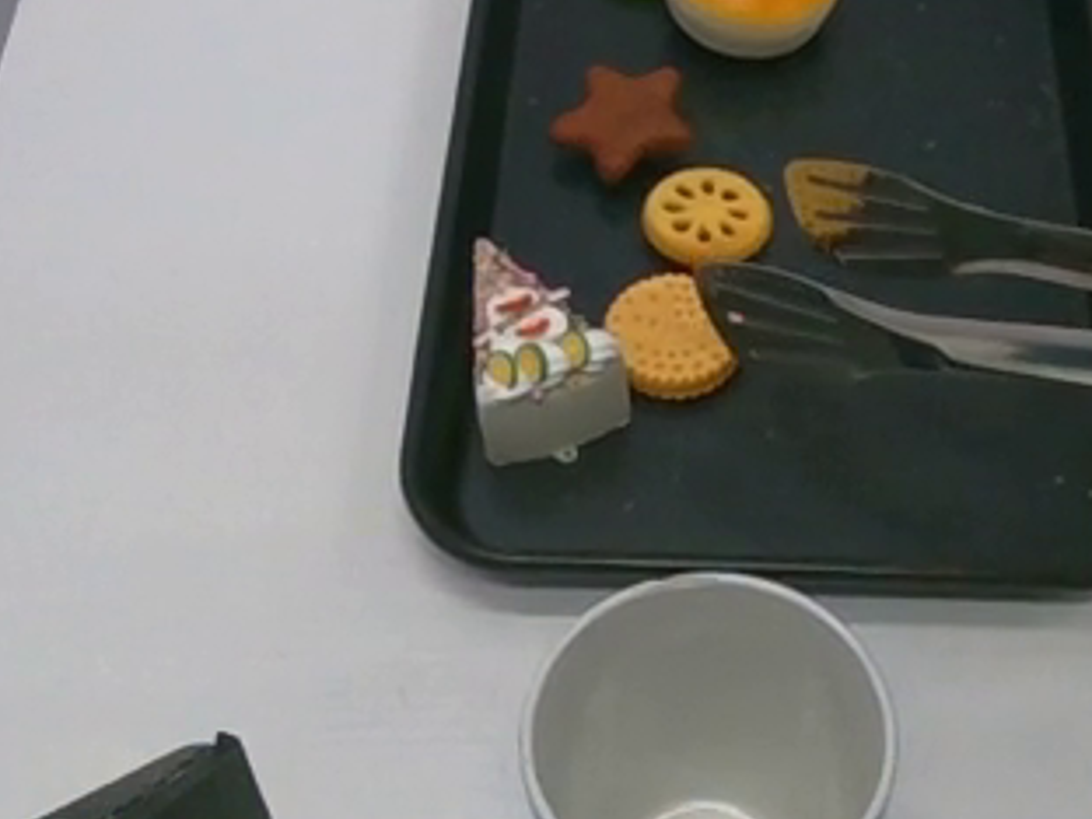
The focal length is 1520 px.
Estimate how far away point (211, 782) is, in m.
0.134
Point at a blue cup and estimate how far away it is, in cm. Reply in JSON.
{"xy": [712, 712], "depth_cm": 38.5}
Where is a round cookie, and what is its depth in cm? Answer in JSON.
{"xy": [701, 208], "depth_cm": 53.5}
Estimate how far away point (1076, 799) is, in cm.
43.9
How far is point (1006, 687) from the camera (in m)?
0.457
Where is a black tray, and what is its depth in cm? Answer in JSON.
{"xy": [855, 484], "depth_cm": 49.0}
